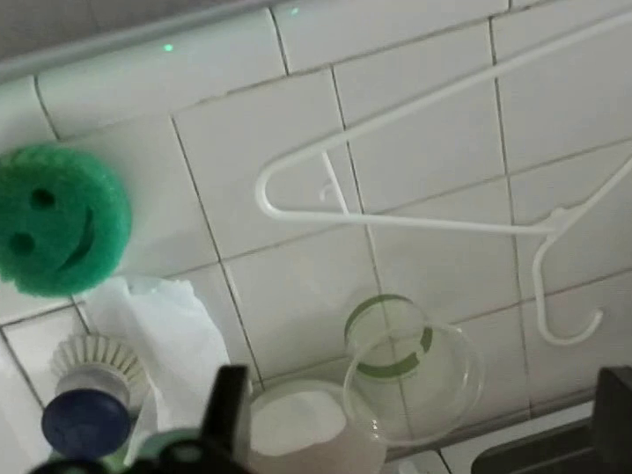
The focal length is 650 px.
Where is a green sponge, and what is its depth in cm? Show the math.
Pixel: (49, 220)
Edge pixels: (47, 142), (47, 297)
Size in the image = 297 − 142 = 155 px
Physical size ≈ 10.1 cm
Depth = focal length × physical size / size in the image = 650 × 10.1 / 155 = 42.4 cm
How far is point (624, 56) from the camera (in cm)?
45.9
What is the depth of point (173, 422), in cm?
49.5
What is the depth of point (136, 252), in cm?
46.7
